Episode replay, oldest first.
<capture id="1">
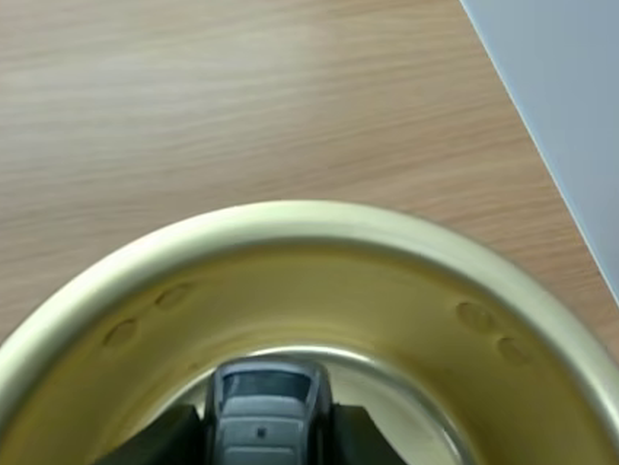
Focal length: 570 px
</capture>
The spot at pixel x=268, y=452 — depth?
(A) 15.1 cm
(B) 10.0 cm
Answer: B
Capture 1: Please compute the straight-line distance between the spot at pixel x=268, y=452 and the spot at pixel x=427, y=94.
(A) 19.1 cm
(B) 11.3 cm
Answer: A
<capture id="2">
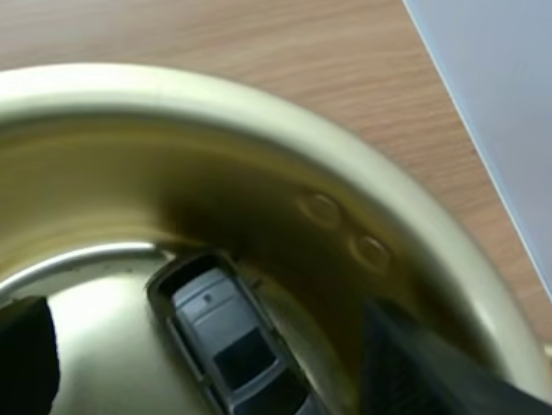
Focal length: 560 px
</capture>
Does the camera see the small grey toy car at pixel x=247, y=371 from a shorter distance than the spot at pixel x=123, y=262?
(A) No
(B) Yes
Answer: B
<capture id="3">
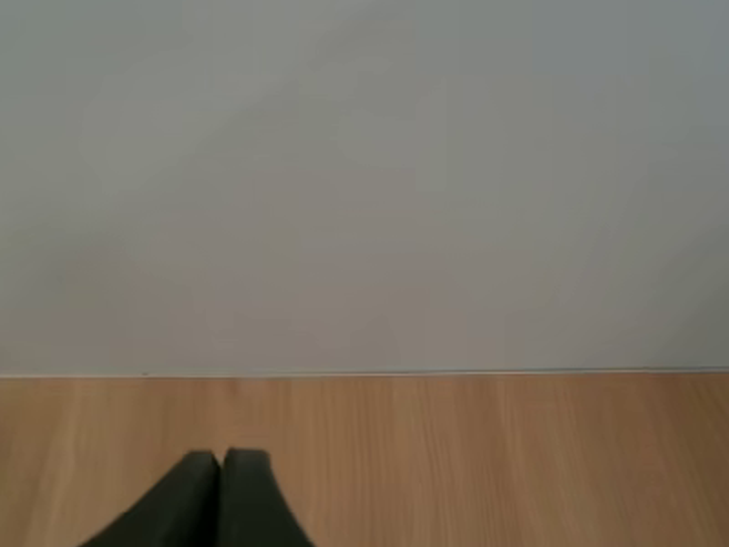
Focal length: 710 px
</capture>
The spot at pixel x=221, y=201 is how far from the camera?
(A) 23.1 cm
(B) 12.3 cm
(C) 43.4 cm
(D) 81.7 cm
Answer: C
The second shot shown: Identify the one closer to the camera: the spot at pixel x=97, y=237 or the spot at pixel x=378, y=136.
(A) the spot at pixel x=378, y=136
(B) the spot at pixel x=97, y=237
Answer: B
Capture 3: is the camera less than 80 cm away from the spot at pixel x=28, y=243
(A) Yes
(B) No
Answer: A
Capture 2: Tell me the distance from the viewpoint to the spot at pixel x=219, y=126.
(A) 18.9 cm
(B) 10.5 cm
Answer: B
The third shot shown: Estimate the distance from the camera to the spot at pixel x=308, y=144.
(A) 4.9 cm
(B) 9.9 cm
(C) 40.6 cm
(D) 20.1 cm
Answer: C
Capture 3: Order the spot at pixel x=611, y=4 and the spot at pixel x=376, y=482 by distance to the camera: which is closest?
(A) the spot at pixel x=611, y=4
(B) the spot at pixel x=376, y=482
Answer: A
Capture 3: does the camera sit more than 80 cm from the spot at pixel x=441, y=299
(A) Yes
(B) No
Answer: B
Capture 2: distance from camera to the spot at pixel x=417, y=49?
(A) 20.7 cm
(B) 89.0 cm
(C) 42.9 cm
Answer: A
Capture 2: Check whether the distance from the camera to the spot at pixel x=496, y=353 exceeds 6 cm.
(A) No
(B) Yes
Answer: B
